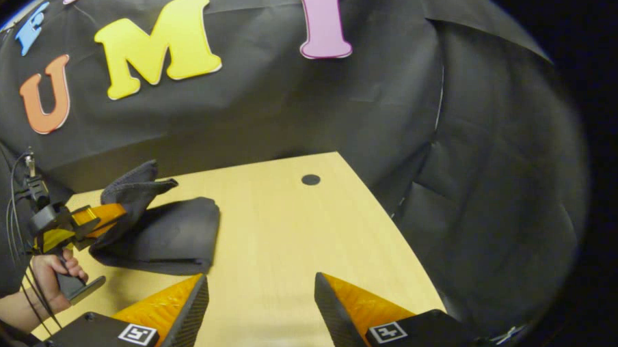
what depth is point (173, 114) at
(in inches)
20.8 in
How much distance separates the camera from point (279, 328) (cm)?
27.1 cm
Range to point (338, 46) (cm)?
50.7 cm
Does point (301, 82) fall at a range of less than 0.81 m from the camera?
yes
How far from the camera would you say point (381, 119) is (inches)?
26.4 in
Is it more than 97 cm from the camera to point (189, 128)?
no
